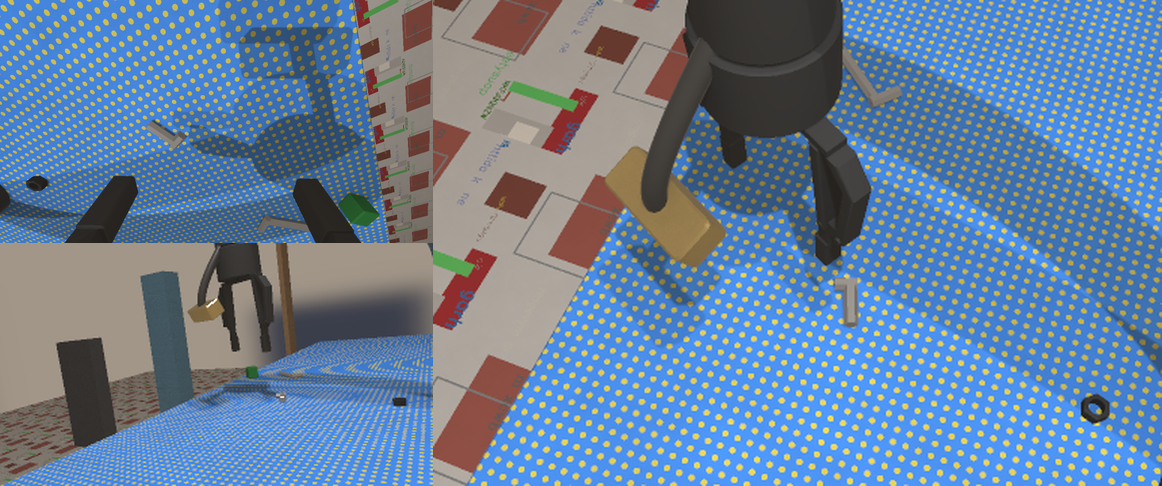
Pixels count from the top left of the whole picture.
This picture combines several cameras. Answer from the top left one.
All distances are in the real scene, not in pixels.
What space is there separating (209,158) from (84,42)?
5.91 inches

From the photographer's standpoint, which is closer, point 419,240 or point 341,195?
point 341,195

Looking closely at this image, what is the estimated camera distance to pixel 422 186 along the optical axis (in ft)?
3.865

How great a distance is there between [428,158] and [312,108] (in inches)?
60.87

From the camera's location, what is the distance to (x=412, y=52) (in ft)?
2.593

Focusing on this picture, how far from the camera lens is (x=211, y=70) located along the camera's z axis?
0.144 metres

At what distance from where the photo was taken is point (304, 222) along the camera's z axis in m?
0.235

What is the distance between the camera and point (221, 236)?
254 mm

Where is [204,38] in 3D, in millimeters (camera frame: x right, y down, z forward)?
(-9, -64, 133)

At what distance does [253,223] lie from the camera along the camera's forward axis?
23.9cm

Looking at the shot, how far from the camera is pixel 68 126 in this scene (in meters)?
0.171

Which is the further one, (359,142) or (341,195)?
(341,195)

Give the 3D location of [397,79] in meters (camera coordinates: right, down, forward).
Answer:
(0.894, -0.206, 0.849)

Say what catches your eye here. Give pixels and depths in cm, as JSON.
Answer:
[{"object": "nut", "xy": [36, 183], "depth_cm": 19.7}, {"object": "hex key", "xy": [166, 135], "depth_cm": 16.6}, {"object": "block", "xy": [359, 210], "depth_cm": 19.1}]

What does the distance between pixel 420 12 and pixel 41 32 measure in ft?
3.991

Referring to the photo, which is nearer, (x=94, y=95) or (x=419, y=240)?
(x=94, y=95)

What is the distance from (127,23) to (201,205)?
21.0 centimetres

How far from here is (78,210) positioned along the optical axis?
0.760 ft
